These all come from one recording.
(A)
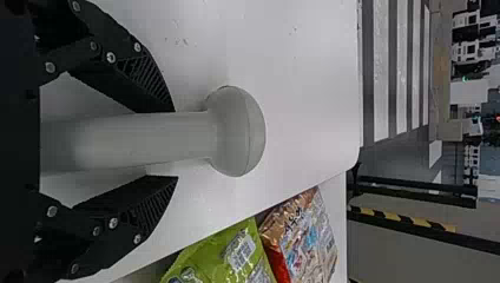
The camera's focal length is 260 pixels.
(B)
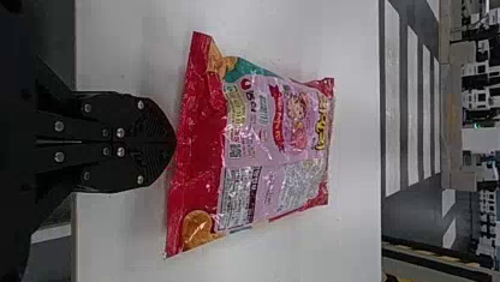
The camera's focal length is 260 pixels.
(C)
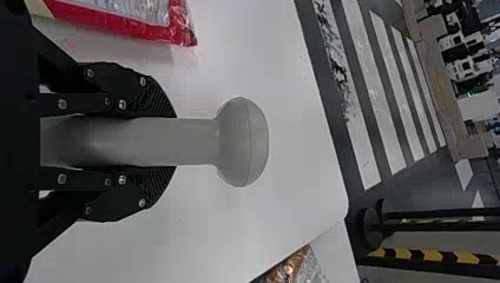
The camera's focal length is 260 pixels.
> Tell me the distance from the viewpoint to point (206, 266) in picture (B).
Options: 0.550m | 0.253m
0.253m
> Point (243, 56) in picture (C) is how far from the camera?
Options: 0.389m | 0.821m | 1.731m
0.389m
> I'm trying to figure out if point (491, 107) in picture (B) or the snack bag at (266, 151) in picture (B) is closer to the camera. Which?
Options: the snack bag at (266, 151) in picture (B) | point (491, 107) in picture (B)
the snack bag at (266, 151) in picture (B)
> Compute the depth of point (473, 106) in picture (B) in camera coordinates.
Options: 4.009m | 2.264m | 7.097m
7.097m
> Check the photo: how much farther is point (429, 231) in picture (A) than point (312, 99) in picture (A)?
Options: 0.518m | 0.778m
0.778m
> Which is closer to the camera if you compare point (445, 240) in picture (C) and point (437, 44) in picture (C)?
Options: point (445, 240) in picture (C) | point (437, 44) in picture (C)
point (445, 240) in picture (C)
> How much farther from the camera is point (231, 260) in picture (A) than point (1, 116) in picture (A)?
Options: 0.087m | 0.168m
0.168m
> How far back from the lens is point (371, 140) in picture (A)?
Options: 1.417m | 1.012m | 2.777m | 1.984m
2.777m
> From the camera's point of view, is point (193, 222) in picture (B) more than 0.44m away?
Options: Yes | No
No
